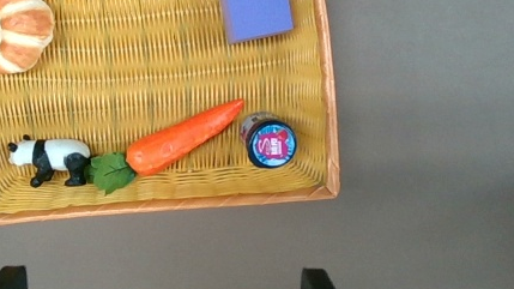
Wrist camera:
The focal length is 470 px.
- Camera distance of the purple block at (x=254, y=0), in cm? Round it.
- about 46 centimeters
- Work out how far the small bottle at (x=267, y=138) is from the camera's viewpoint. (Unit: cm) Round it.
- about 45 centimeters
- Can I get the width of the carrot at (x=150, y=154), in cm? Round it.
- about 3 centimeters
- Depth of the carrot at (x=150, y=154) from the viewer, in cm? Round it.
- about 50 centimeters
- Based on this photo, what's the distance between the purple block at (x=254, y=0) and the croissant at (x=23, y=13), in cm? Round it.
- about 23 centimeters
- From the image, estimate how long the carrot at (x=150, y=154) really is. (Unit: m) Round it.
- about 0.12 meters
